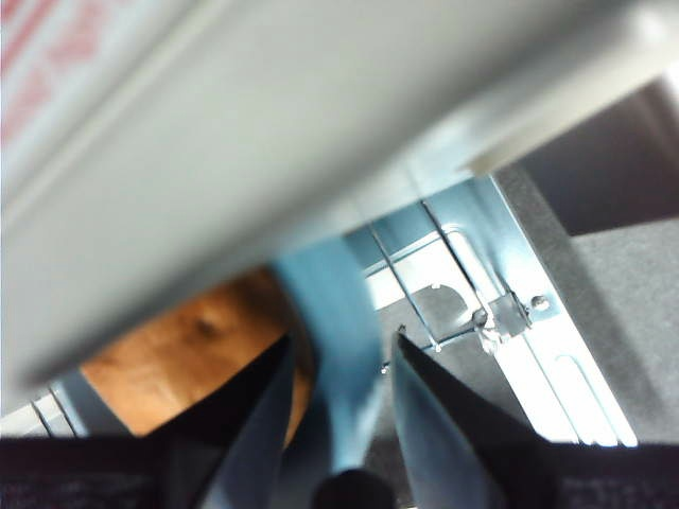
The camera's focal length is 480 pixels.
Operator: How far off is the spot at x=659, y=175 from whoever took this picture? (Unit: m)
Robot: The spot at x=659, y=175 has a depth from the camera of 0.194 meters.
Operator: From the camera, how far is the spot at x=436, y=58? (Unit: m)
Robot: In camera coordinates, the spot at x=436, y=58 has a depth of 0.068 meters.
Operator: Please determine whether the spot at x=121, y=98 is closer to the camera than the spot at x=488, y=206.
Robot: yes
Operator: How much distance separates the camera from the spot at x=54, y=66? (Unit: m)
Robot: Judging by eye, the spot at x=54, y=66 is 0.077 meters from the camera.
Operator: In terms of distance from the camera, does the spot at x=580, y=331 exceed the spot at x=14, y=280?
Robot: yes
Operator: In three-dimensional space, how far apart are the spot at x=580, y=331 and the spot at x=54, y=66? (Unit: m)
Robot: Measured point to point, the spot at x=580, y=331 and the spot at x=54, y=66 are 0.219 meters apart.
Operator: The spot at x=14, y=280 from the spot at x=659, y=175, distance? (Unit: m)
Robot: The spot at x=14, y=280 and the spot at x=659, y=175 sit about 0.219 meters from each other.
